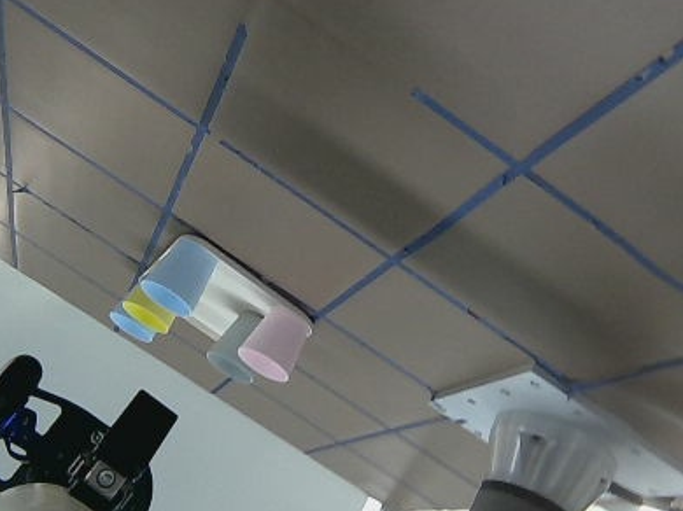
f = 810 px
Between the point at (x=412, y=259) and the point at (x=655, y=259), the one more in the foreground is the point at (x=655, y=259).
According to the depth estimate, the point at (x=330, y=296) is 99.7 cm from the camera.
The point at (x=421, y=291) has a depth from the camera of 87.6 cm.
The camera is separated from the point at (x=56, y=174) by 110.5 cm.
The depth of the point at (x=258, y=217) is 91.5 cm.
